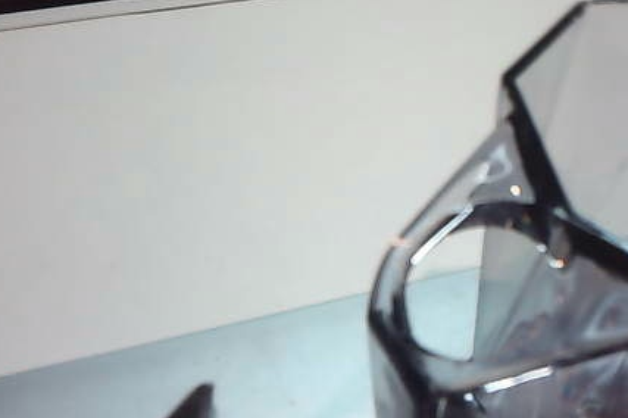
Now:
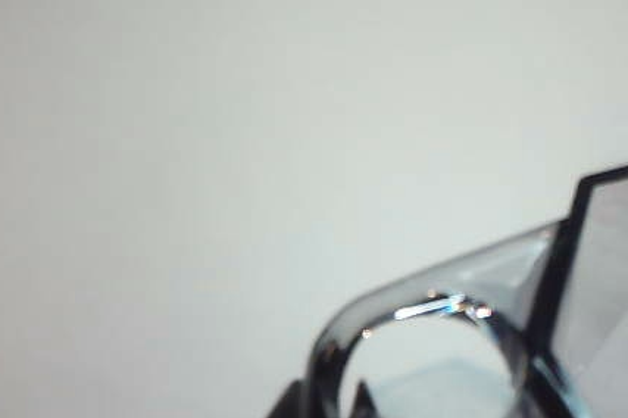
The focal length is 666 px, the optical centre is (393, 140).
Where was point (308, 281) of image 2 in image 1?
out of view
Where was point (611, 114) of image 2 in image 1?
out of view
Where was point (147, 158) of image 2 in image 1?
out of view
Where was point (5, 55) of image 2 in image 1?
out of view
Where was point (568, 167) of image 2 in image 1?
out of view
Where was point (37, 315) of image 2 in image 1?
out of view
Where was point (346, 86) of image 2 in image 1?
out of view
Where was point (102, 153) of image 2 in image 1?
out of view
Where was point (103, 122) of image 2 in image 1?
out of view
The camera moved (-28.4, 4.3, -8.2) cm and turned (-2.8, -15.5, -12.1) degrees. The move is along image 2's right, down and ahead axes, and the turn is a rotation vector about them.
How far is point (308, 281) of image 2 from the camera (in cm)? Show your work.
Same point in image 1: out of view, so can't triangulate
Depth ~ 25.2 cm
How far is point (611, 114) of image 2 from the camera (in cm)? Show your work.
Same point in image 1: out of view, so can't triangulate
Depth ~ 32.0 cm
